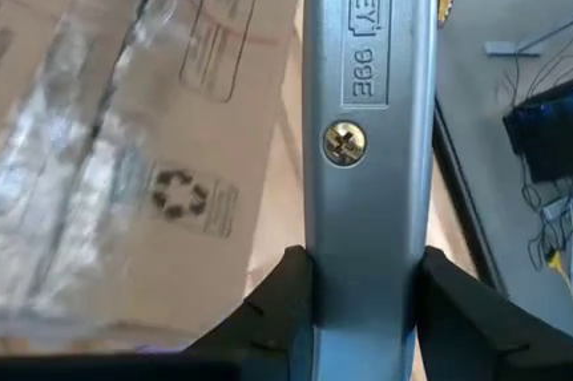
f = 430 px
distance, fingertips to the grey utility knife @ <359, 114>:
4 cm
